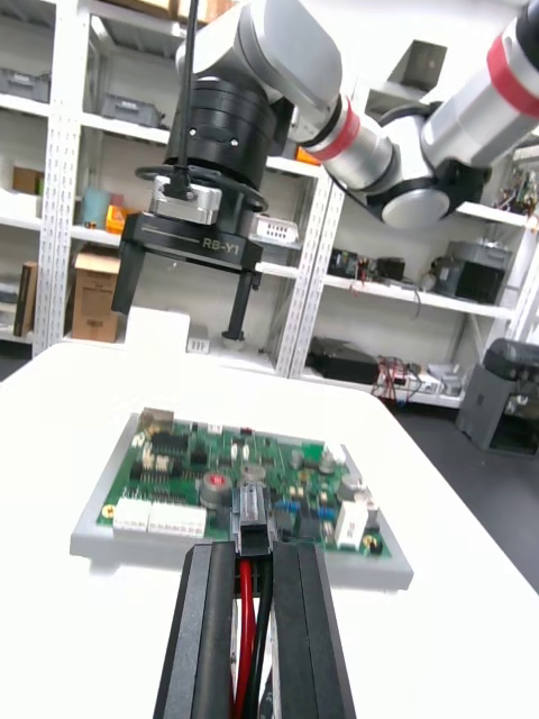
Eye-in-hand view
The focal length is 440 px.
What's the distance from my viewpoint to the spot at x=234, y=481? A rough figure will do. Answer: 0.3 m
Is the board located at x=241, y=472 out past 0.6 m from the camera? Reply YES or NO. Answer: NO
closer one? the spot at x=145, y=485 / the spot at x=121, y=53 Answer: The spot at x=145, y=485
what depth is the spot at x=282, y=234 at
A rough figure will do. Answer: 2.4 m
depth of the spot at x=53, y=174
A rough figure will do. Answer: 2.2 m
What depth does the camera see the spot at x=493, y=396 at? A rough figure will do. Answer: 2.5 m
distance camera the spot at x=56, y=302
A rough figure will do. Answer: 2.4 m
Please determine how far apart the board located at x=241, y=472 and the spot at x=53, y=174 are. A rough figure will do. Answer: 2.4 m
